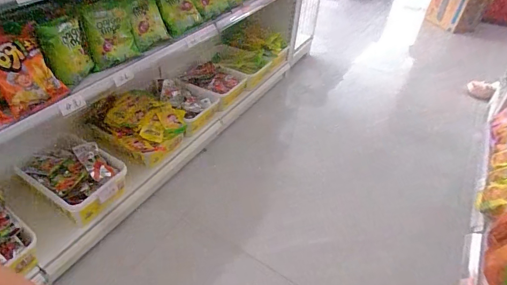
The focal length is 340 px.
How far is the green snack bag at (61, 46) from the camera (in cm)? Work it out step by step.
Opposite edges: (53, 18), (77, 84)
True size ~ 18.3 cm
Apparent size = sqrt((77 - 53)**2 + (84 - 18)**2) = 70 px
Depth = focal length * true size / apparent size = 340 * 18.3 / 70 = 88.9 cm
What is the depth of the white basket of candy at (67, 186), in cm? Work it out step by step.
Opposite edges: (37, 153), (105, 208)
True size ~ 28.8 cm
Apparent size = sqrt((105 - 37)**2 + (208 - 153)**2) = 87 px
Depth = focal length * true size / apparent size = 340 * 28.8 / 87 = 112.6 cm
